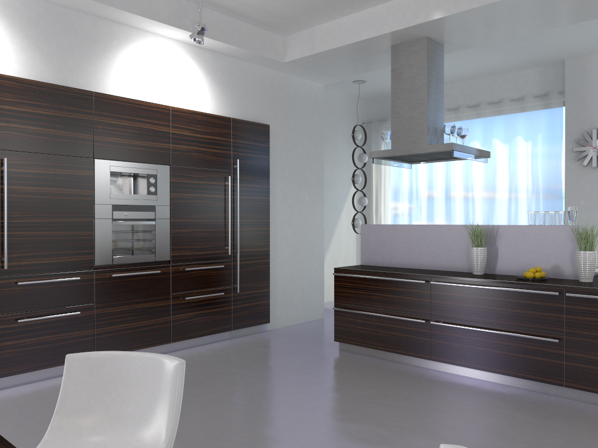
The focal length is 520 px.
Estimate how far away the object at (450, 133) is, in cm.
527.1
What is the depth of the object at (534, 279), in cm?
427.5
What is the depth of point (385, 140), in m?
5.673
